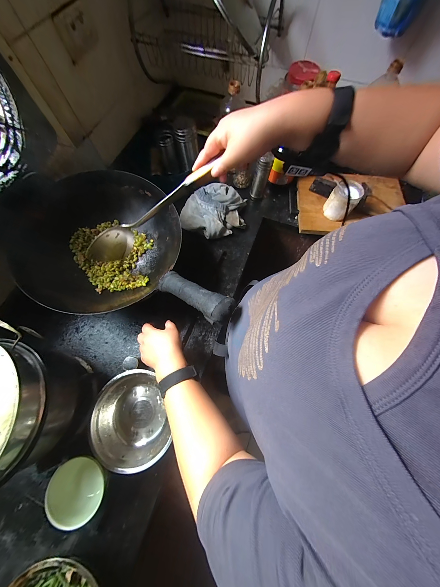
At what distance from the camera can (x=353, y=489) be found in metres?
0.10

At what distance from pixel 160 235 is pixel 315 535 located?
0.59m

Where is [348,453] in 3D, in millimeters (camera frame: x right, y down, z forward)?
(73, 91, 112)

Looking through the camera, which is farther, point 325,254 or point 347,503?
point 325,254

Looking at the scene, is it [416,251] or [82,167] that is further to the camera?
[82,167]

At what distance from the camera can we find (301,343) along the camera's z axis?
0.16 meters

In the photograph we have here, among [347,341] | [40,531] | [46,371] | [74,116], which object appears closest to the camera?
[347,341]

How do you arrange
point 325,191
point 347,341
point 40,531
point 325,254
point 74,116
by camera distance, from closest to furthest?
point 347,341, point 325,254, point 40,531, point 74,116, point 325,191

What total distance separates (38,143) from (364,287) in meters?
0.76

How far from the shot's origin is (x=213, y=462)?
26.5 cm

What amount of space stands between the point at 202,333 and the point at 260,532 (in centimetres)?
43.3

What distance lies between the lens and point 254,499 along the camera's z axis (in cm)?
18.1

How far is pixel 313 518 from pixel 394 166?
410 millimetres

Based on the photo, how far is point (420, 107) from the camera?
0.774 feet

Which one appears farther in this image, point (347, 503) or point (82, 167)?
point (82, 167)

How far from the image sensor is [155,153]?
0.69m

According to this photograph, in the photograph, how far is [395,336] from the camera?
0.464 feet

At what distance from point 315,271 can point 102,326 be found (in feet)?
1.91

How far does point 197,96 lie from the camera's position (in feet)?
2.86

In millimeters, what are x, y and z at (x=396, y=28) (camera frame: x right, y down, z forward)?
(458, -687, 511)

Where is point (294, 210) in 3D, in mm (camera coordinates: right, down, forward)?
(269, -299, 709)

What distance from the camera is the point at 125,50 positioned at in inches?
26.87

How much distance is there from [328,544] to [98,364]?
1.879 feet
